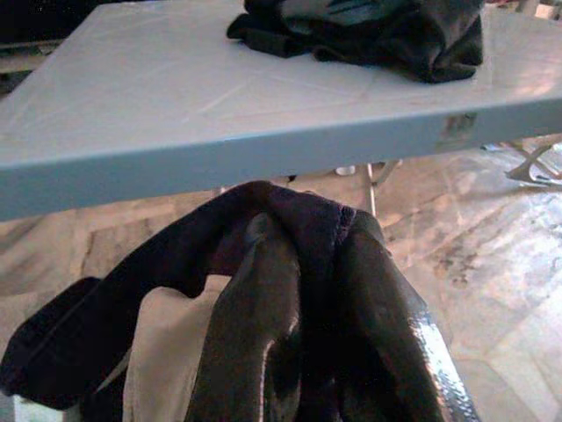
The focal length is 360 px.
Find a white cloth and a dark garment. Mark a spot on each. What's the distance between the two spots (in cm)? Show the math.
White cloth: pixel (172, 323), depth: about 10.6 cm
Dark garment: pixel (430, 37), depth: about 33.5 cm
Offset in the image plane: about 26.1 cm
Depth offset = 33.5 - 10.6 = 22.9 cm
Straight-line distance = sqrt(offset in the image plane^2 + depth offset^2) = sqrt(26.1^2 + 22.9^2) = 34.7 cm
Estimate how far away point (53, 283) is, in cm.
111.9
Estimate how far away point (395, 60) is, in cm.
37.6
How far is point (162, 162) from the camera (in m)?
0.250
